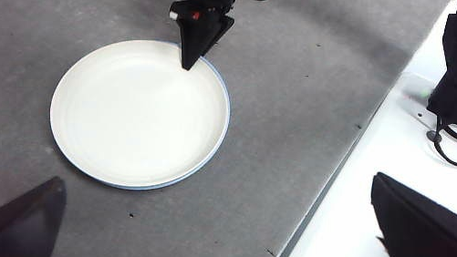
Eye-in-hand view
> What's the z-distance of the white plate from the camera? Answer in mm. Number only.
540
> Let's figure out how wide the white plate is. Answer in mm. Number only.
226
